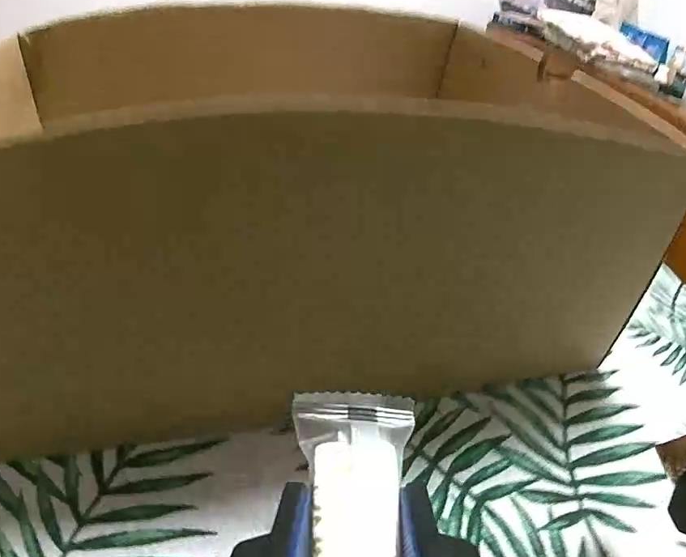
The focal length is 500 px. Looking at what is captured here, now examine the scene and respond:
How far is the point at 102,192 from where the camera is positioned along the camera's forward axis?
0.337 ft

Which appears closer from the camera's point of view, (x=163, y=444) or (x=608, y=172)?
(x=608, y=172)

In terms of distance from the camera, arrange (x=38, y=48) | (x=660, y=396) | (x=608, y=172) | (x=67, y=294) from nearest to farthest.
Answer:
1. (x=67, y=294)
2. (x=608, y=172)
3. (x=660, y=396)
4. (x=38, y=48)

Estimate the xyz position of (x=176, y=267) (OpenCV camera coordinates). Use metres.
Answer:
(-0.042, -0.004, 0.123)

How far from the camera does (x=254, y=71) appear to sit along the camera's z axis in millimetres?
312

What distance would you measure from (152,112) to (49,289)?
54mm

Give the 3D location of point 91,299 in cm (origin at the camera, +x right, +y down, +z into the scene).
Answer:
(-6.6, 0.3, 12.0)

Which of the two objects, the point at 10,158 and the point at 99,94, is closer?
the point at 10,158

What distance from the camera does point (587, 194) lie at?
0.479 ft

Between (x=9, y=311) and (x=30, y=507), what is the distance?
0.079 m

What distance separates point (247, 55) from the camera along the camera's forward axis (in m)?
0.304

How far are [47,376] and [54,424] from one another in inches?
1.02

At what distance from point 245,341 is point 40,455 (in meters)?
0.096

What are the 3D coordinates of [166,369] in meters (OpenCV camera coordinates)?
(-0.055, 0.027, 0.145)

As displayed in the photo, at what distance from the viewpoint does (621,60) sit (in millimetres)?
1375

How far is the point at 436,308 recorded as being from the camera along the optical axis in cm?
16.2

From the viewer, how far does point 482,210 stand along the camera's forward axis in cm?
13.9

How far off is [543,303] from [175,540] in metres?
0.156

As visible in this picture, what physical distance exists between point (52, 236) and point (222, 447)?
10.2 cm

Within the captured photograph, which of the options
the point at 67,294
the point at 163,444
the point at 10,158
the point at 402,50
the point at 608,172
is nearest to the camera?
the point at 10,158

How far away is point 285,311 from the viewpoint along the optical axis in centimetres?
14.4

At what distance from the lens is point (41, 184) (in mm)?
96

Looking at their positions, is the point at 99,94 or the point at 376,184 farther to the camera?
the point at 99,94
